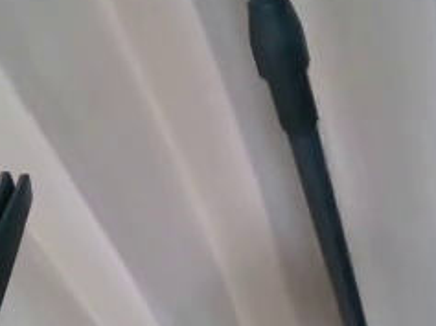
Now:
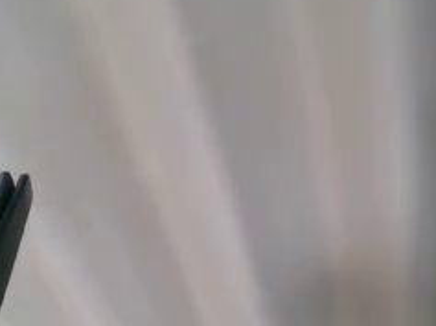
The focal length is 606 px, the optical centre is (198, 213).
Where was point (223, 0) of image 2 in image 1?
[37, 34]
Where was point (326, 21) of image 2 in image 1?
[145, 34]
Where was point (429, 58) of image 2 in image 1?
[244, 52]
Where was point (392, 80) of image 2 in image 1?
[215, 79]
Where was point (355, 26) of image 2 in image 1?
[170, 36]
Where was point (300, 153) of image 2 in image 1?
[155, 162]
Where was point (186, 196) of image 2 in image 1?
[55, 226]
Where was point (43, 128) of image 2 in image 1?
out of view
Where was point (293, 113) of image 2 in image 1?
[137, 126]
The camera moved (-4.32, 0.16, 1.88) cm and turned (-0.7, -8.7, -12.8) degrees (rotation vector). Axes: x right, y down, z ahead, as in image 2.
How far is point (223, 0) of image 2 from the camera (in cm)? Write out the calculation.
Same point in image 1: (37, 34)
Lens distortion: small
With the camera's turn undone = (37, 34) rotated by (0.7, 8.7, 12.8) degrees = (174, 10)
Shift in x = 174 − 223 = -49 px
Pixels from centre = 174 − 198 = -24 px
Depth = (focal length × move right − pixels from centre × move ahead) ÷ shift = (606 × (-4.32) − (-24) × 1.88) ÷ (-49) = (-2617.92 − (-45.12)) ÷ (-49) = -2572.8 ÷ (-49) = 52.5 cm
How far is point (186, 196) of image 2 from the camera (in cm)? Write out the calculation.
Same point in image 1: (55, 226)
Lens distortion: small
With the camera's turn undone = (55, 226) rotated by (0.7, 8.7, 12.8) degrees = (150, 197)
Shift in x = 150 − 186 = -36 px
Pixels from centre = 150 − 198 = -48 px
Depth = (focal length × move right − pixels from centre × move ahead) ÷ shift = (606 × (-4.32) − (-48) × 1.88) ÷ (-36) = (-2617.92 − (-90.24)) ÷ (-36) = -2527.68 ÷ (-36) = 70.2 cm
